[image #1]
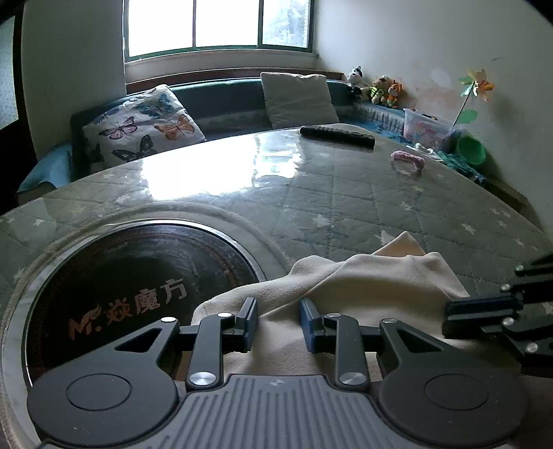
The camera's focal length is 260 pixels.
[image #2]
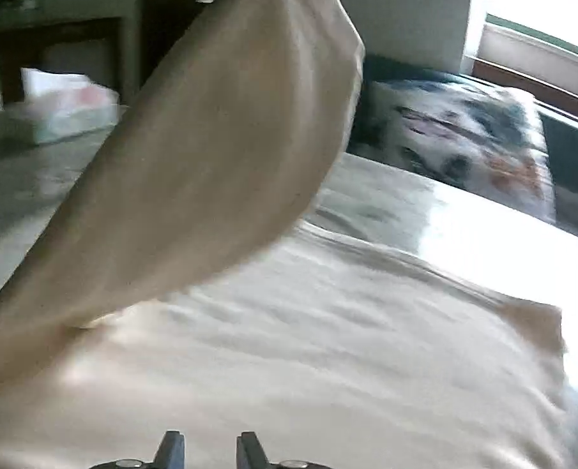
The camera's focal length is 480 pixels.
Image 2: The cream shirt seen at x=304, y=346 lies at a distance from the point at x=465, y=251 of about 0.222 meters.
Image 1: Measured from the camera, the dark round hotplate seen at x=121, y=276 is 0.203 meters away.
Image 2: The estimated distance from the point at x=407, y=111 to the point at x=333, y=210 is 1.207 meters.
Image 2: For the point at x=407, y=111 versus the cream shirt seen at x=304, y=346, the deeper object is the point at x=407, y=111.
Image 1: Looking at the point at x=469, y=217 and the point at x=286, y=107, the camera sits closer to the point at x=469, y=217.
